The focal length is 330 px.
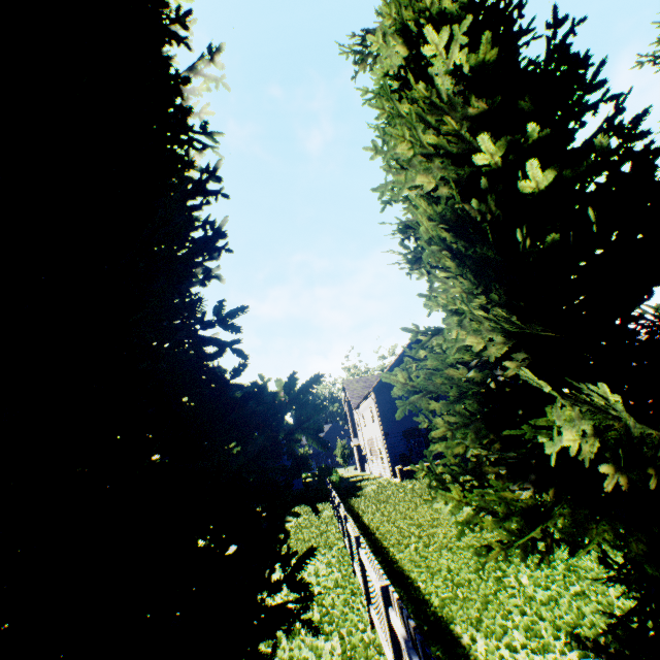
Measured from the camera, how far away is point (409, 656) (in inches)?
104

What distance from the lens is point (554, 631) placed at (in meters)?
4.29

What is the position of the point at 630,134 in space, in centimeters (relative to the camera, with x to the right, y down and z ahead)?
(367, -238, 403)

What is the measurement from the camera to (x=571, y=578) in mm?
5566

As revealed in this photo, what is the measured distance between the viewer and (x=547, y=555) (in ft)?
13.1

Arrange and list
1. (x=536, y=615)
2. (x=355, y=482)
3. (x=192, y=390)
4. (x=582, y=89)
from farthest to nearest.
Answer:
(x=355, y=482) > (x=536, y=615) > (x=582, y=89) > (x=192, y=390)

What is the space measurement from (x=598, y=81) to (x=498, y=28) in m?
2.29

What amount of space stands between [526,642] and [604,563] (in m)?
2.60

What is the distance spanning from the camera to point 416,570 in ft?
23.3

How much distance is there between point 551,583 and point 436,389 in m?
4.20

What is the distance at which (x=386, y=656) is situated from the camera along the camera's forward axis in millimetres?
4461

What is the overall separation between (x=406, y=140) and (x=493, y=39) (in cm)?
257

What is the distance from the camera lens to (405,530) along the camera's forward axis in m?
10.5

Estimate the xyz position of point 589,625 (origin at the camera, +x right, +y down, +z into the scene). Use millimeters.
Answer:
(3460, 3941, 4402)

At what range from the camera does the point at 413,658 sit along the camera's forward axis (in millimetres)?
2523

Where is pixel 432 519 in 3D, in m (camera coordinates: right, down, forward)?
(3.45, 6.36, 11.09)

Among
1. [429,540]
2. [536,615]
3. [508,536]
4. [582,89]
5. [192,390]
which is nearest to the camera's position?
[192,390]

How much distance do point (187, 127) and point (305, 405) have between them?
12.2 feet

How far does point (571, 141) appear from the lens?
4.19m

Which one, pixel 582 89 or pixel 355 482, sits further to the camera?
pixel 355 482

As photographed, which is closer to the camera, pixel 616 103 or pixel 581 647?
pixel 581 647

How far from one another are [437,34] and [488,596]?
9712 mm

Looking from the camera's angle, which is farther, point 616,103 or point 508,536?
point 616,103
